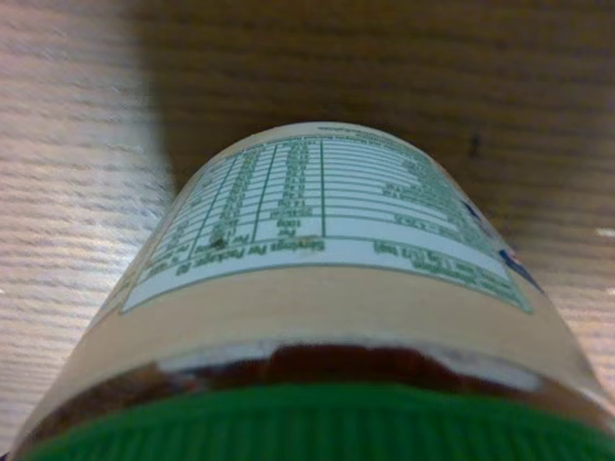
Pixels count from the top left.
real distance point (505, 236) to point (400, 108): 3.9 cm
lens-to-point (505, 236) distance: 9.4 cm
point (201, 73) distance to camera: 7.8 cm
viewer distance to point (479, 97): 7.9 cm
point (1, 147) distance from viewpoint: 8.7 cm
